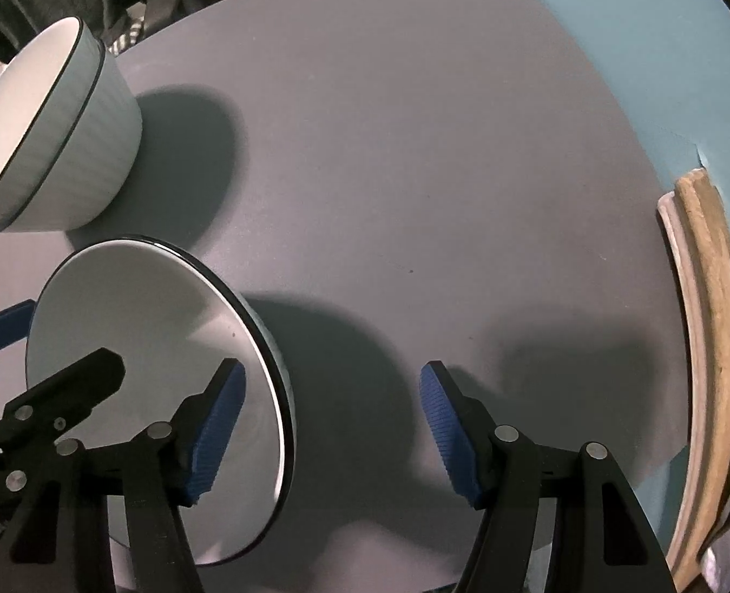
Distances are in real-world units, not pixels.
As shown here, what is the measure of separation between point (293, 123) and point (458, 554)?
23.7cm

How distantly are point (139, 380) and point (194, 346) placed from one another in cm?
3.8

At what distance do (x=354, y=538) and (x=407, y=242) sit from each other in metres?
0.144

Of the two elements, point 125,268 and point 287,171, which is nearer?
point 125,268

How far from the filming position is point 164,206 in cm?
14.5

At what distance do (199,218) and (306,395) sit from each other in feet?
0.319

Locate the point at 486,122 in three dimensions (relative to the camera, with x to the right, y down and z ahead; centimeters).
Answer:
(6.3, -8.6, 14.5)

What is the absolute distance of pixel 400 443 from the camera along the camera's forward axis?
137 mm

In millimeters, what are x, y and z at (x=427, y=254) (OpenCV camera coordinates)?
(27, -18, 142)

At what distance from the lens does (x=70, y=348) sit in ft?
0.327

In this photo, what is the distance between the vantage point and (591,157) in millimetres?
143

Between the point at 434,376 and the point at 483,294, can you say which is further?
the point at 483,294

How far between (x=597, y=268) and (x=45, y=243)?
33.4 cm

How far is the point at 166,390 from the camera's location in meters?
0.135

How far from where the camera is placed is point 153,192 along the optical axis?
0.146 meters

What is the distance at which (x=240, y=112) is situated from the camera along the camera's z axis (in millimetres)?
147

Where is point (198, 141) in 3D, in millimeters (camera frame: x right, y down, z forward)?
(-86, -82, 147)

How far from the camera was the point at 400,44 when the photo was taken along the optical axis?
0.486 ft

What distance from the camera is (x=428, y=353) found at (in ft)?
0.457

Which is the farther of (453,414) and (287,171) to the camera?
(287,171)

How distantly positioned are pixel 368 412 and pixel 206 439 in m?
0.078
